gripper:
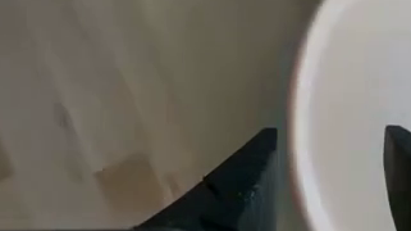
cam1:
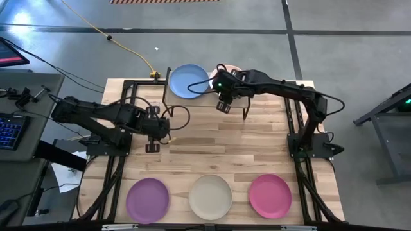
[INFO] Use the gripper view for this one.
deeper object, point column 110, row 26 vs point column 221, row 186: point column 110, row 26
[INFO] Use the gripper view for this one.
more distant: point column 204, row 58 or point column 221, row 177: point column 204, row 58
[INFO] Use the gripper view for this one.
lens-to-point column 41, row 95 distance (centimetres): 32
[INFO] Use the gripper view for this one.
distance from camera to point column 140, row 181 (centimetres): 32
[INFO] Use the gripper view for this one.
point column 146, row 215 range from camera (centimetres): 32
